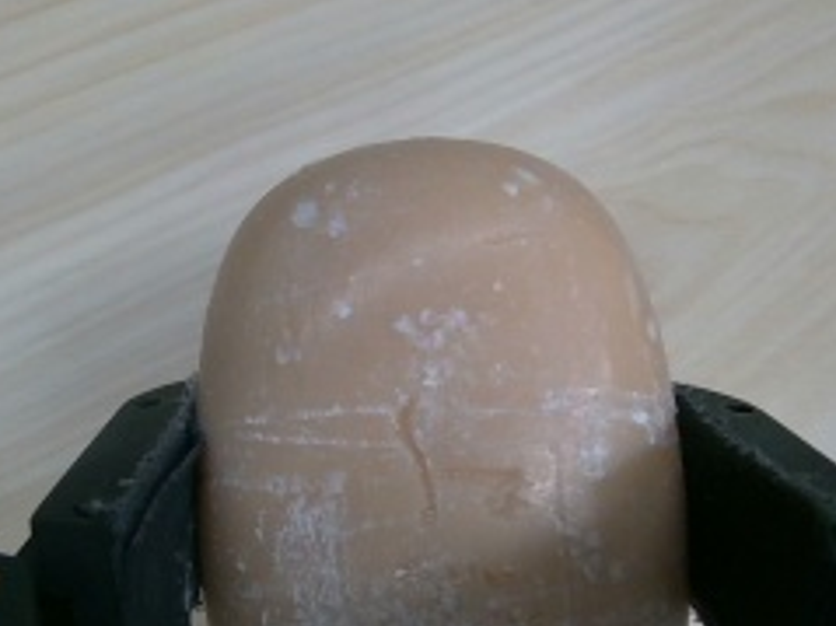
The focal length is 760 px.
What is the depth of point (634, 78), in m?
0.213
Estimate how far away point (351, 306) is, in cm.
8.0
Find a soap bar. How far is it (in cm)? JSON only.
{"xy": [442, 473], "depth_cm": 7.6}
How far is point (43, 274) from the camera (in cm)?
17.7
